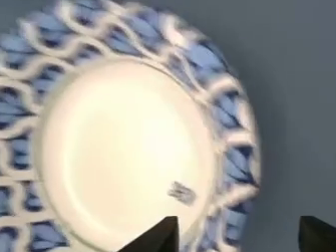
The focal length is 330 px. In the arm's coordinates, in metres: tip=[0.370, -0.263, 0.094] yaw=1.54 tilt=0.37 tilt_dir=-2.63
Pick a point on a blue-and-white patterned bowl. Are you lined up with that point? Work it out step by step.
Blue-and-white patterned bowl: at (106, 162)
Where the gripper would land: (254, 202)
Gap right in the picture ≈ -0.086 m
Gap up in the picture ≈ 0.023 m
Picture right, in the arm's axes = (cos(yaw), sin(yaw)) = (cos(1.54), sin(1.54)) = (0.031, 1.000)
Picture up, in the arm's axes = (-sin(yaw), cos(yaw)) = (-1.000, 0.031)
Move = gap right × picture right + gap up × picture up = -0.086 × (0.031, 1.000) + 0.023 × (-1.000, 0.031) = (-0.026, -0.085) m
Target = tip + move = (0.370, -0.263) + (-0.026, -0.085) = (0.344, -0.348) m
Length of the move = √((-0.026)² + (-0.085)²) = 0.089 m
Lined up (within 0.02 m)? 0.089 ≥ 0.02, so no
